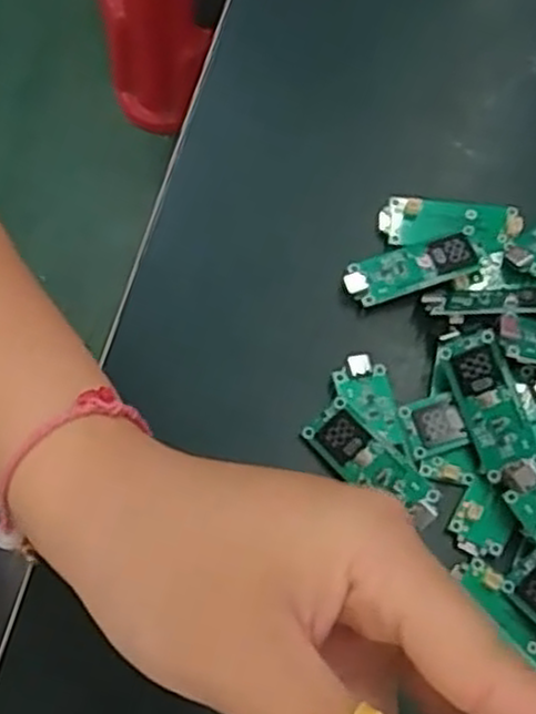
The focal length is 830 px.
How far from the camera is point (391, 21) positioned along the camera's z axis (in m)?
0.354

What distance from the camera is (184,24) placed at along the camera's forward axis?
1065 mm

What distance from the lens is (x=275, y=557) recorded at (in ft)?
0.558

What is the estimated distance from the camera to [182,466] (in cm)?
19.5

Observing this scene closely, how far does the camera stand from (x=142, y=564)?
17.9cm

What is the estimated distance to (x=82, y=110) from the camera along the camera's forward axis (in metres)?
1.248

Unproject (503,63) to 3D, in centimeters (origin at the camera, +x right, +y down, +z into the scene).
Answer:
(9.1, -11.3, 33.9)

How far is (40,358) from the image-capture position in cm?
23.3

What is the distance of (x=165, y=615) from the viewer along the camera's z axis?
171 mm

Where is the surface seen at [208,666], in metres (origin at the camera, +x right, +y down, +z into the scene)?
(-0.012, 0.063, 0.165)

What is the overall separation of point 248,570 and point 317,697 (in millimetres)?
29

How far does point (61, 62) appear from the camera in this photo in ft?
4.156

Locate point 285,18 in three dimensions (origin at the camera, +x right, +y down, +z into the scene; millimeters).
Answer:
(7, -139, 360)
